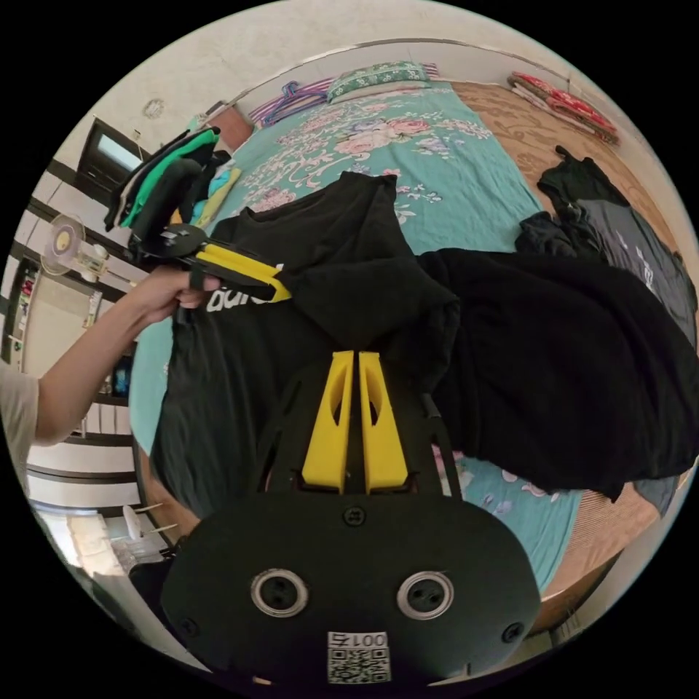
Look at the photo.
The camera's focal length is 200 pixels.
Does the camera see the black letter short sleeve at <291, 349> at a greater distance than the spot at <176, 353>?
no
So how far away from us is the spot at <448, 285> in this picture? Answer in mm. A rough figure will do. Digits only.
162
distance camera the spot at <506, 303>
Answer in mm. A rough figure will do. Digits only.
141
Need depth of the spot at <333, 174> from the camera. Answer in mm. A rough figure will do. Digits only.
346
How far apart, point to point, are the black letter short sleeve at <291, 349> and the spot at <506, 303>? Answer in mm. A rough figure will do. Digits only.
250
